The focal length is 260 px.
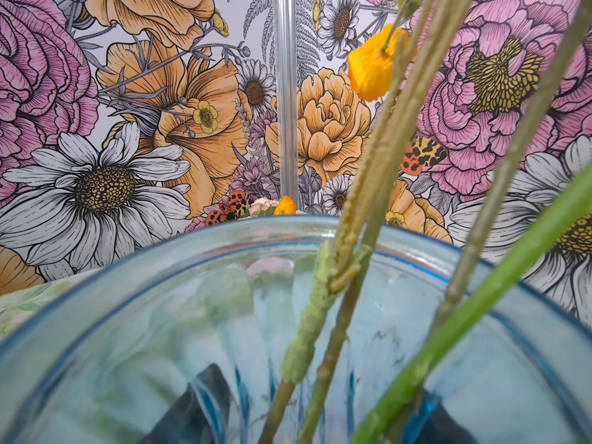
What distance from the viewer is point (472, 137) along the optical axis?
418mm

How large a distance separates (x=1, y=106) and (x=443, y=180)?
0.741 metres

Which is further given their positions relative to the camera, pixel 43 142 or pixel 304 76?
pixel 304 76

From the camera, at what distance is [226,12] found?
23.55 inches

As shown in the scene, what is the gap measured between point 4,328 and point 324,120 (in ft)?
2.241

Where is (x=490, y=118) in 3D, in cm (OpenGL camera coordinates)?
(30.1, 14.8, -39.4)

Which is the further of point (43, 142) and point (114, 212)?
point (114, 212)

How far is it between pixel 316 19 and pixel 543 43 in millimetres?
450

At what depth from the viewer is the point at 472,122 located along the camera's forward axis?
0.413 m

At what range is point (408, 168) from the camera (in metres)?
0.515

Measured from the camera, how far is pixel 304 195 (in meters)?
0.801

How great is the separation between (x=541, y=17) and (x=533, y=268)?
0.322 meters

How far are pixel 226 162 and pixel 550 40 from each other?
622mm

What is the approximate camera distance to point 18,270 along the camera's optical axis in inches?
19.16

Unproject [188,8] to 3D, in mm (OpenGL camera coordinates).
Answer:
(-217, 404, -553)

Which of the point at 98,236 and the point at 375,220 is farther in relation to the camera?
the point at 98,236

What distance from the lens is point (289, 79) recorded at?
71.0cm

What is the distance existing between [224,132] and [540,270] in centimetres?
68.0

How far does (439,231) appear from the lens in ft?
1.604

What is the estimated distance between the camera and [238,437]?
0.062m

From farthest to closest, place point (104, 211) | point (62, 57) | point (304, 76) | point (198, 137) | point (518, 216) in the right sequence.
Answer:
point (304, 76), point (198, 137), point (104, 211), point (62, 57), point (518, 216)

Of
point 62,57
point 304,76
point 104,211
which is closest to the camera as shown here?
point 62,57

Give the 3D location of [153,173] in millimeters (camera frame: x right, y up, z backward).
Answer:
(-314, 99, -586)
